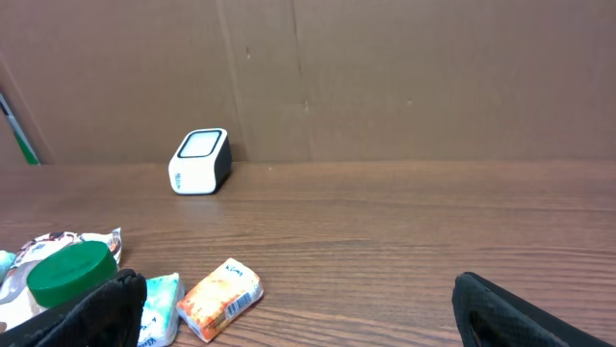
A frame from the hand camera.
Operator question: is the green-lidded jar to the gripper's left in this view? Reply YES or NO.
YES
Where do I need to move, side to side and up and down, to be pointing at the teal snack packet seen at (x=166, y=287), in centimetres?
left by 14.7cm, down by 17.3cm
Distance of the teal snack packet seen at (x=166, y=287) from the lens, in centimetres?
32.5cm
How far must you still advance to be level with the green-lidded jar, in centimetres?
15.1cm
